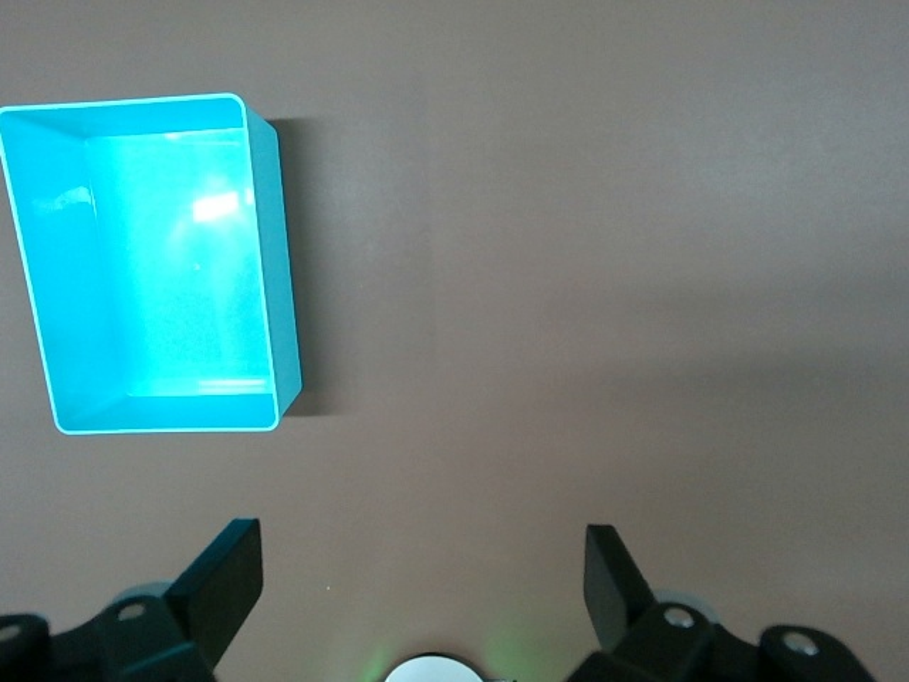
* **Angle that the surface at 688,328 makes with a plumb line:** 90 deg
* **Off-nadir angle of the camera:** 12 deg
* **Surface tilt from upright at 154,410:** 5 deg
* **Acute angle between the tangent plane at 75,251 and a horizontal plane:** 87 deg
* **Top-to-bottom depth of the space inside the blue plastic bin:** 4.2 in
